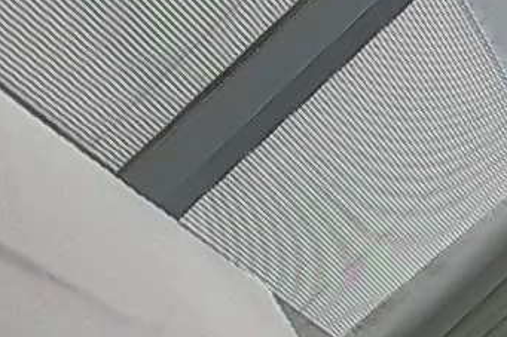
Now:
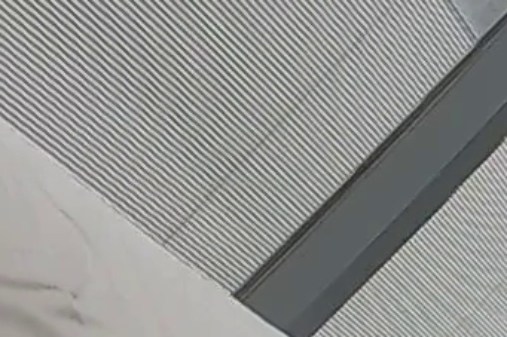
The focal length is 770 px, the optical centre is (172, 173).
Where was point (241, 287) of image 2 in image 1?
[127, 160]
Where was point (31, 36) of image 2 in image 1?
out of view
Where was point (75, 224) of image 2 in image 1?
out of view
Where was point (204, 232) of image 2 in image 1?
[89, 109]
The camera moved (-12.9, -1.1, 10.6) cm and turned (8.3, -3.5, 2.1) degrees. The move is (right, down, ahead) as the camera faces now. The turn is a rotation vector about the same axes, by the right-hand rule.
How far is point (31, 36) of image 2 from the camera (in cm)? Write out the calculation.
Same point in image 1: out of view, so can't triangulate
Depth ≈ 113.7 cm
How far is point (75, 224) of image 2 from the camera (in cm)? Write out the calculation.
Same point in image 1: out of view, so can't triangulate
Depth ≈ 91.2 cm
